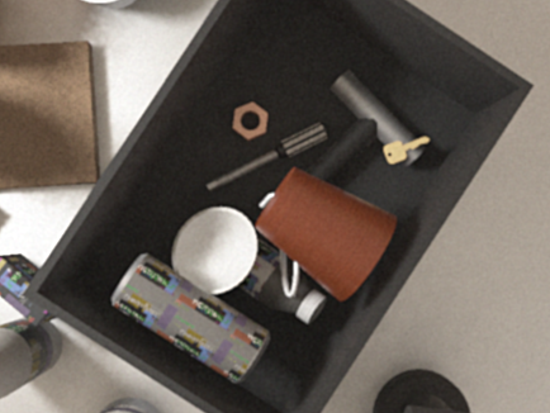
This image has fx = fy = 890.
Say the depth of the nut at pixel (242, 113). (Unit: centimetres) 89.5
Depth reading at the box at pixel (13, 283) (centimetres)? 83.0
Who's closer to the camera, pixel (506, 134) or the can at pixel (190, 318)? can at pixel (190, 318)
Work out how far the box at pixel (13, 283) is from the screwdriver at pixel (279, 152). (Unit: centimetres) 28.3
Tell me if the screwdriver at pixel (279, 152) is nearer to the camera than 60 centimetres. no
